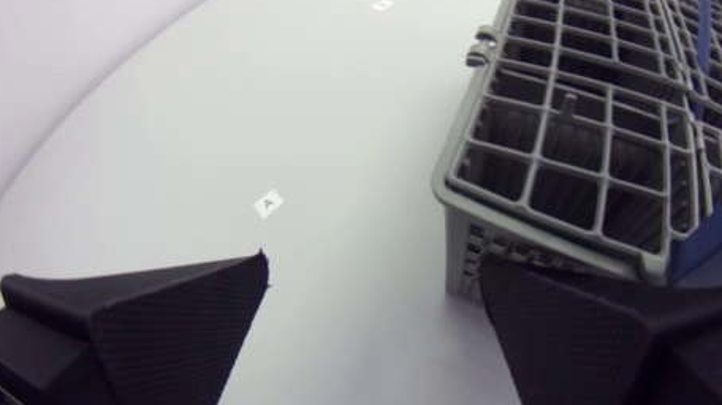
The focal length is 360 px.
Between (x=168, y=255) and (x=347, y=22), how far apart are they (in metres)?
0.266

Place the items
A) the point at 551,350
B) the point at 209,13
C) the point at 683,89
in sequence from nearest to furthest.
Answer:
the point at 551,350 → the point at 683,89 → the point at 209,13

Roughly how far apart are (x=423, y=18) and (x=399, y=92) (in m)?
0.103

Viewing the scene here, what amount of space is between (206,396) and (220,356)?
0.011 meters

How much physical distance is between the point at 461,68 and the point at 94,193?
1.198 ft

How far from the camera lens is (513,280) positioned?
3.18 inches

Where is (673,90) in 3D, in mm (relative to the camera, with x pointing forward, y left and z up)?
(82, -105, 35)

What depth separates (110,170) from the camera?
0.983 ft

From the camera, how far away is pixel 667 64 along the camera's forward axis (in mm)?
91

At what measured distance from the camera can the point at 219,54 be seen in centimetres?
34.4

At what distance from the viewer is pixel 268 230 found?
23.0 cm

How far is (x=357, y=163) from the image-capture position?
0.240 metres

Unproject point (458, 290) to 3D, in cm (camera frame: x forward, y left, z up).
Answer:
(17.6, -4.9, -4.6)

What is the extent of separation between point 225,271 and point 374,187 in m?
0.156

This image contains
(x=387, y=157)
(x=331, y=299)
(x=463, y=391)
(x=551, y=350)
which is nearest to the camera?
(x=551, y=350)

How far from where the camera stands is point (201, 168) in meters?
0.270

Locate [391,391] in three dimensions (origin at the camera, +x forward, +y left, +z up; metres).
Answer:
(0.171, -0.015, -0.100)

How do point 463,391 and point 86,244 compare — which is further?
point 86,244

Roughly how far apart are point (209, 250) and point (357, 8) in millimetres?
272

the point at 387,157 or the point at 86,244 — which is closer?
the point at 387,157

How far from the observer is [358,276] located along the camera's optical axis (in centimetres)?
20.4

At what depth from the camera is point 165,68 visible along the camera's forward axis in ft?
1.182
